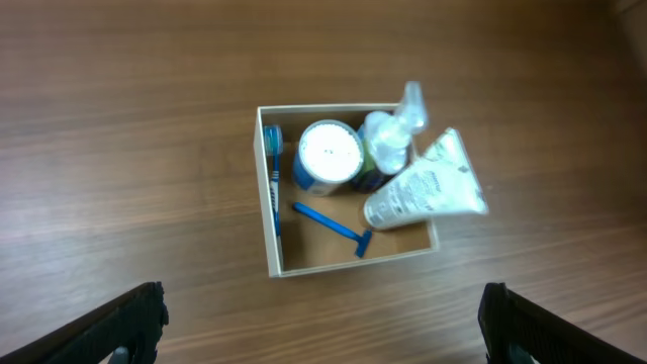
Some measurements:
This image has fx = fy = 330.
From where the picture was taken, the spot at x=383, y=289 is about 0.443 m away.
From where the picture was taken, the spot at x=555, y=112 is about 0.617 m away.
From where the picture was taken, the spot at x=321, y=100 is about 0.502 m away.
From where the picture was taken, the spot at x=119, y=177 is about 0.403 m away.
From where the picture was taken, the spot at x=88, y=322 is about 0.068 m away.
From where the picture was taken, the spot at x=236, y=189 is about 0.433 m away.
